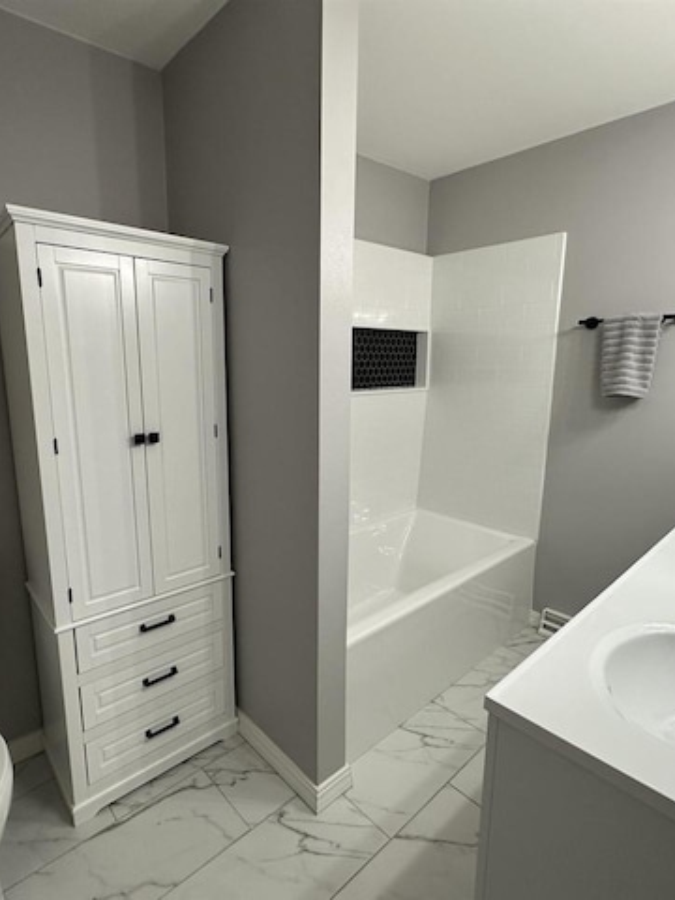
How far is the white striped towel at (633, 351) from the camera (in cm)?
212.9
